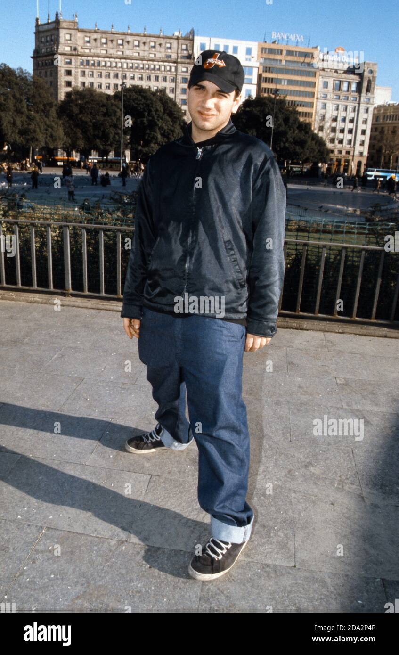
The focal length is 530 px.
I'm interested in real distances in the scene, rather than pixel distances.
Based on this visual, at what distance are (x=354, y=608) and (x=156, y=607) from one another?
2.69 ft

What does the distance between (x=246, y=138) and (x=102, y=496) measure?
195 centimetres

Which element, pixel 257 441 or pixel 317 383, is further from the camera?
pixel 317 383

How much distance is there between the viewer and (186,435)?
3131 millimetres

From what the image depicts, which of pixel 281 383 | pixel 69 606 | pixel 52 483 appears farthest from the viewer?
pixel 281 383

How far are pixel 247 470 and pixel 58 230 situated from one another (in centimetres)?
499

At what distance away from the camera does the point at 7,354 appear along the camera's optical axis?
4.68 meters

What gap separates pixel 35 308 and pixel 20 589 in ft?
13.5

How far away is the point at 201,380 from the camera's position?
2352 mm

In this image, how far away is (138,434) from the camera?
3484 mm

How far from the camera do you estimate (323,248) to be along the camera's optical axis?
5570mm

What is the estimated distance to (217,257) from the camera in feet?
7.46

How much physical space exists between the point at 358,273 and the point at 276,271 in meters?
3.84

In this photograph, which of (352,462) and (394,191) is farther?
(394,191)

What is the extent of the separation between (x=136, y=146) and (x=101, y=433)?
72555mm

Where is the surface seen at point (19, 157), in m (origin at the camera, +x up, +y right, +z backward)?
(20.51, -21.73, -64.12)

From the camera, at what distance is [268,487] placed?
3.01 m

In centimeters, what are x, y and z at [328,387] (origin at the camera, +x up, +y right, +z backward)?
(-49, 104, -430)

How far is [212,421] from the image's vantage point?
7.73 feet

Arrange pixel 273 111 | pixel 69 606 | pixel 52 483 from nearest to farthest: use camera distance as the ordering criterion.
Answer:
pixel 69 606 → pixel 52 483 → pixel 273 111

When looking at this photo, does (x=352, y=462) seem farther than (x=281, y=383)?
No

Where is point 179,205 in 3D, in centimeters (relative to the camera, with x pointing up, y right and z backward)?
(53, -9, -233)

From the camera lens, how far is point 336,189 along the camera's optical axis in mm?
60094
